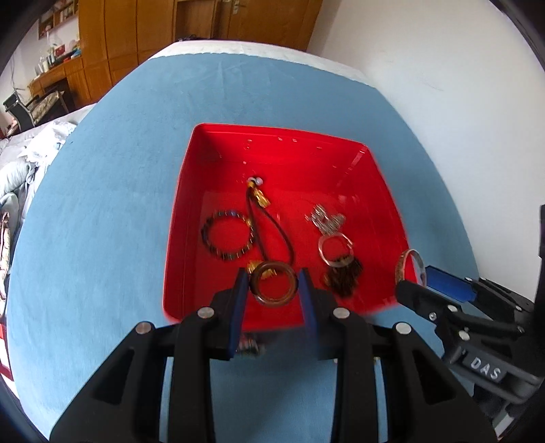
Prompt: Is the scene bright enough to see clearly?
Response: Yes, the scene is well lit and easy to see.

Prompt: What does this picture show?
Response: A black robot gripper is over a blue-grey table with a red box on it that holds bracelets and other jewellery-like items, in a room with wooden cabinets behind.

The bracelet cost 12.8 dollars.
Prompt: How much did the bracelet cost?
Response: 12.8 dollars

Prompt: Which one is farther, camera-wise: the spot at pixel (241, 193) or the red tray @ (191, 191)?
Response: The spot at pixel (241, 193).

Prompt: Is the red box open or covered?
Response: The red box is open at the top.

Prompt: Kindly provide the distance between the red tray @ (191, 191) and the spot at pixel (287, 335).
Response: ~19.3 centimeters.

